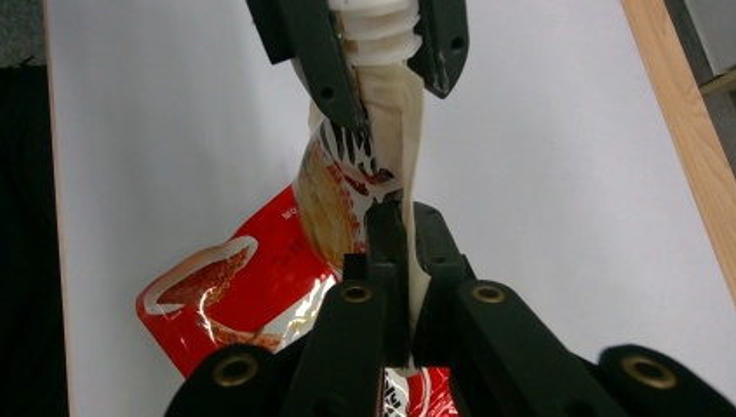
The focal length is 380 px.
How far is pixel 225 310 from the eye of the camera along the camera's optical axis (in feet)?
0.748

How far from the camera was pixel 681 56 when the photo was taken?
15.96 inches

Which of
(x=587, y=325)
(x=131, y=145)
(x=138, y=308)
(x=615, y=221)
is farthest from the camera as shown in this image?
(x=615, y=221)

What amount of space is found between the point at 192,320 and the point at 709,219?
457mm

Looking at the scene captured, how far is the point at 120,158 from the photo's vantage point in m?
0.251

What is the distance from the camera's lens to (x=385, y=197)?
0.103 m

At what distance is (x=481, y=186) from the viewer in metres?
0.299

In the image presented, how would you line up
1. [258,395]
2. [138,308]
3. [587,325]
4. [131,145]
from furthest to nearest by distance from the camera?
[587,325]
[131,145]
[138,308]
[258,395]

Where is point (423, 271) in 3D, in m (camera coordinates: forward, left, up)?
(0.076, -0.011, -0.013)

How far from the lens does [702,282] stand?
12.60 inches

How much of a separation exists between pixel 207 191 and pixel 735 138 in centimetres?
160.5

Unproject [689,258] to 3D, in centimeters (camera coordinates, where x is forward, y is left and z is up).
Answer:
(32.3, -27.7, -4.3)

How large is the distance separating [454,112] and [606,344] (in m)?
0.217

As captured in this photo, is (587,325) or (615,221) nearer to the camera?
(587,325)

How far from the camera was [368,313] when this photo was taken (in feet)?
0.206

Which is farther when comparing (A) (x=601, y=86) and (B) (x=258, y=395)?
(A) (x=601, y=86)

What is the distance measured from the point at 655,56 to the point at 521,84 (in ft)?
0.616

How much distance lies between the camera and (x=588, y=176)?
12.69 inches

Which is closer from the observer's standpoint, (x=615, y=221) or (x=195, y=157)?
(x=195, y=157)

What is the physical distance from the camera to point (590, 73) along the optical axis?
0.349m

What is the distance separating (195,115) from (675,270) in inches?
15.92

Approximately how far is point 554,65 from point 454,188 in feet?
0.532

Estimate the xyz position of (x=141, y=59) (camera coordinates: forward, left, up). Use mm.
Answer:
(269, 162, 107)
